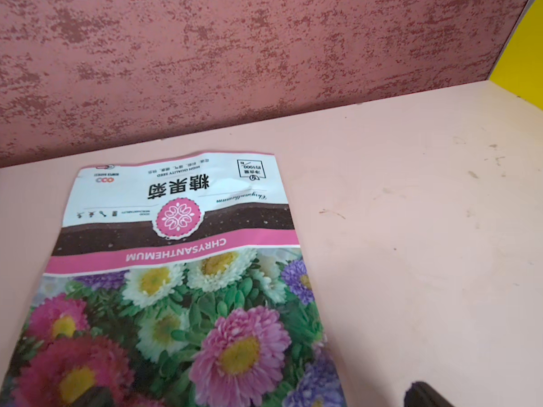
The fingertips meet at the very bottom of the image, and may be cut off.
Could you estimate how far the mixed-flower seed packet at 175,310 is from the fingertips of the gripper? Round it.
approximately 0.04 metres

